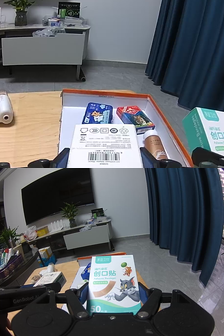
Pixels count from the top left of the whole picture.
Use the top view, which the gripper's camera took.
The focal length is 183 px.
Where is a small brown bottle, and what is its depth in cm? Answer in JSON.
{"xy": [155, 144], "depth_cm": 34.2}
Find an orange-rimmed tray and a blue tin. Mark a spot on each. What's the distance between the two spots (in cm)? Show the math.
Orange-rimmed tray: pixel (156, 120), depth ≈ 42.4 cm
Blue tin: pixel (99, 113), depth ≈ 39.3 cm
Offset across the image ≈ 13.5 cm
Depth offset = 42.4 − 39.3 = 3.1 cm
Distance = √(offset across the image² + depth offset²) = √(13.5² + 3.1²) = 13.9 cm
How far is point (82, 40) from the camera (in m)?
1.216
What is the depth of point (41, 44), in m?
1.150
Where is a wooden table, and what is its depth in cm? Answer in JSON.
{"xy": [27, 139], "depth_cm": 34.0}
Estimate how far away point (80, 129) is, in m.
0.165
